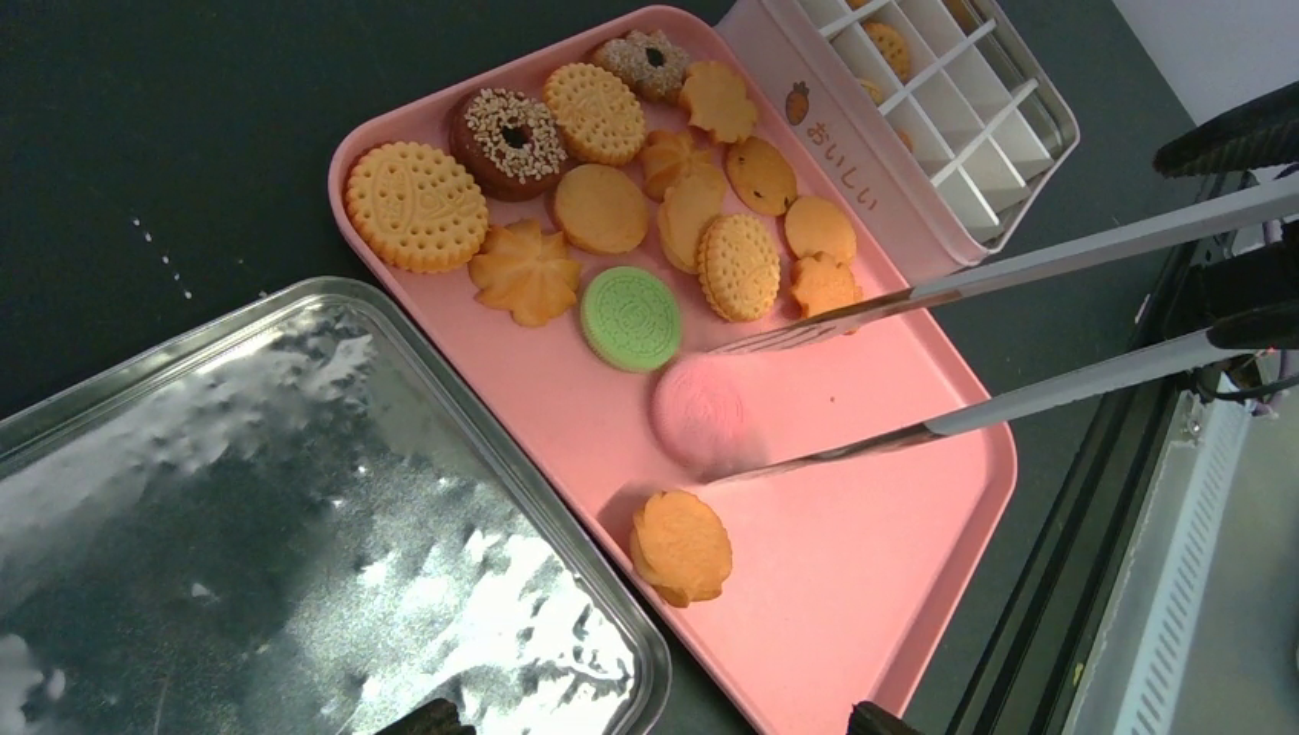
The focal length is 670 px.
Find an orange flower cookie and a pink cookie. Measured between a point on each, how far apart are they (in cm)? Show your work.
Orange flower cookie: pixel (526, 271), depth: about 23.9 cm
Pink cookie: pixel (710, 437), depth: about 27.4 cm
Gap in the image plane: about 9.3 cm
Depth gap = 27.4 - 23.9 = 3.5 cm
Straight-line distance = sqrt(gap in the image plane^2 + depth gap^2) = sqrt(9.3^2 + 3.5^2) = 9.9 cm
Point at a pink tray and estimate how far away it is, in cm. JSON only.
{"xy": [858, 532], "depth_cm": 29.8}
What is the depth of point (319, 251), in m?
0.218
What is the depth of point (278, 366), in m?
0.199
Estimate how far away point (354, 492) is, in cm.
20.0
